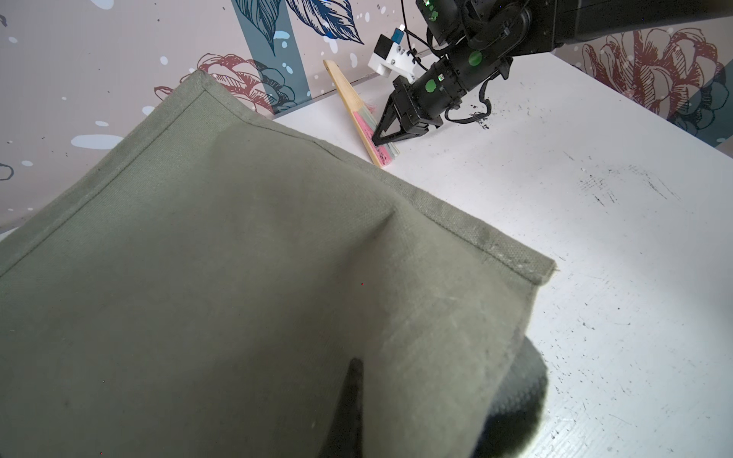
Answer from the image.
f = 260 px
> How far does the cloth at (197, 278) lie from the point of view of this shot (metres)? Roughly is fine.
approx. 0.13 metres
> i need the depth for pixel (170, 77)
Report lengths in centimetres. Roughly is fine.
approx. 41 centimetres
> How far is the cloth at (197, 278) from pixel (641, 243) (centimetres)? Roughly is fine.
approx. 53 centimetres
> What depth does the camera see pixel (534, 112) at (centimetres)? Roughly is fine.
approx. 50 centimetres
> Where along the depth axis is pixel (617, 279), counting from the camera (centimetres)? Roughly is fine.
approx. 34 centimetres
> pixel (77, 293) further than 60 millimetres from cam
yep
